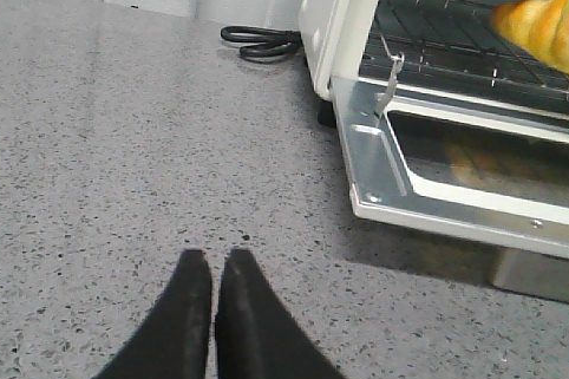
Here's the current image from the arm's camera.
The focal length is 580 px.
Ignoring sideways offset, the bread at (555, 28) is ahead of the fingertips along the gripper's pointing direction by 0.27 m.
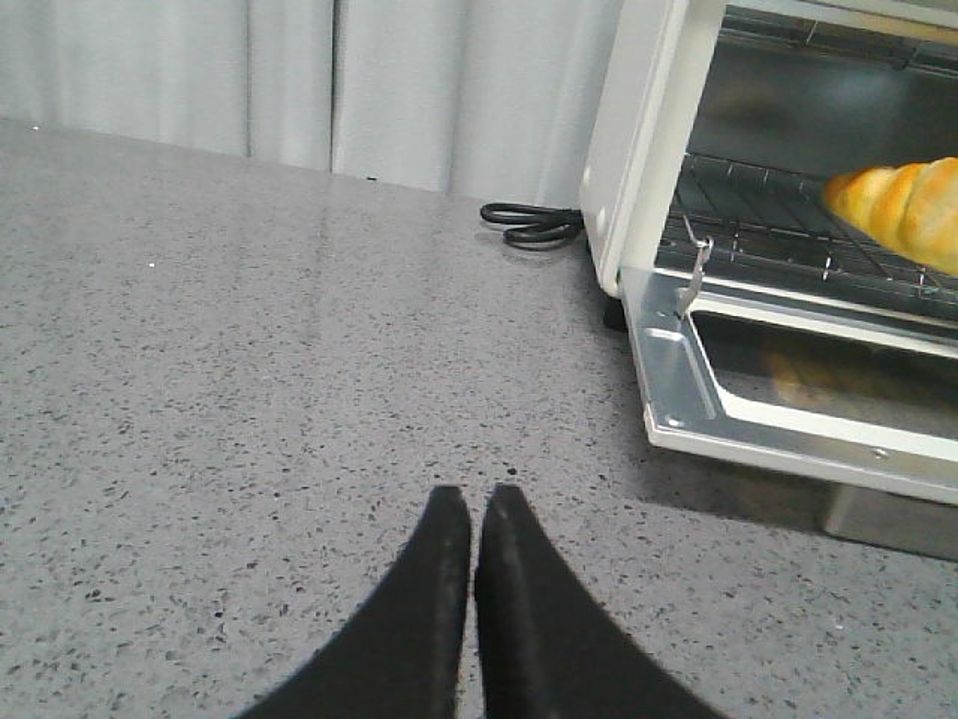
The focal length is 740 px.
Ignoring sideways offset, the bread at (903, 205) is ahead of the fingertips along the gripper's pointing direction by 0.27 m.
